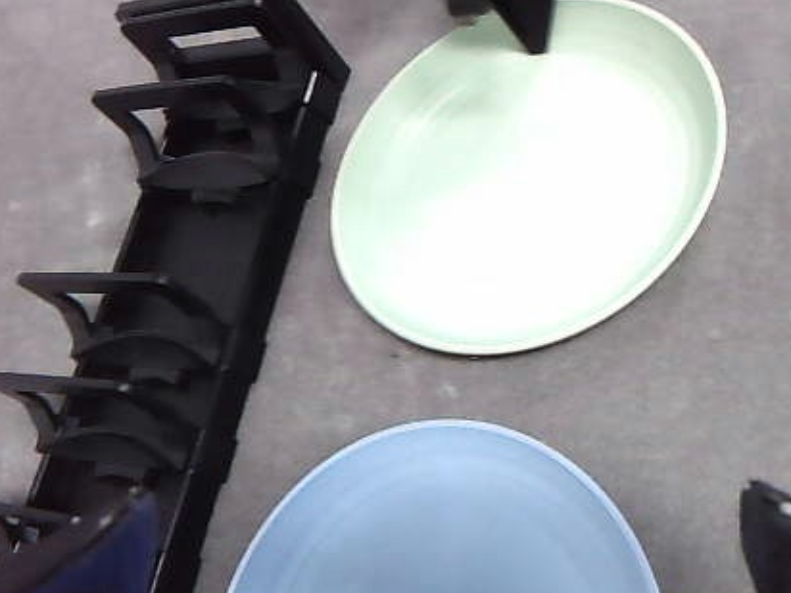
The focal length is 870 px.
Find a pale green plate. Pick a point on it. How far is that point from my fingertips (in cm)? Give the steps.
Where the fingertips would meet: at (449, 515), depth ≈ 13.3 cm
Pale green plate: at (519, 192), depth ≈ 44.2 cm
Forward = object depth − fingertip depth = 44.2 − 13.3 = 30.9 cm
Right of the fingertips ≈ 3.5 cm
Down from the fingertips ≈ -10.1 cm
Straight-line distance = √(forward² + right² + down²) = √(30.9² + 3.5² + (-10.1)²) = 32.7 cm
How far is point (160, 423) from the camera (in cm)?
44.0
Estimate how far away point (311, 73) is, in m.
0.51
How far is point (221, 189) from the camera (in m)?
0.52
